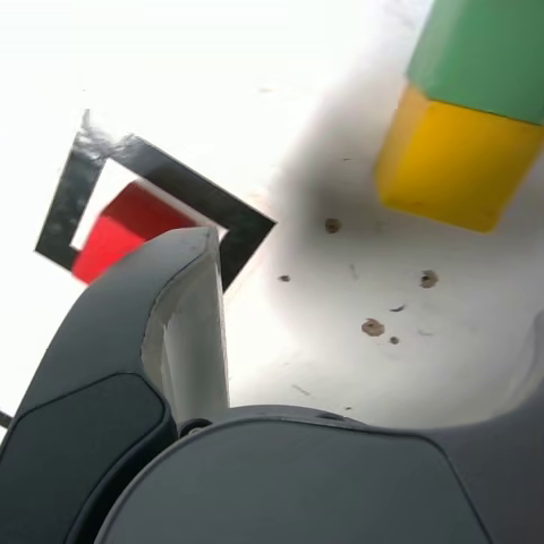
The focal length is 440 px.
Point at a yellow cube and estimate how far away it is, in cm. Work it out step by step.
Position in the image: (451, 164)
Edges: (439, 220), (473, 110)
Size in pixels = √((473 - 439)² + (220 - 110)²) = 115 px
Real size ≈ 3.8 cm
Distance from the camera = focal length · real size / size in pixels = 440 · 3.8 / 115 = 14.5 cm
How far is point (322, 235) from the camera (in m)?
0.22
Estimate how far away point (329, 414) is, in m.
0.27
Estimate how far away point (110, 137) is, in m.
0.21
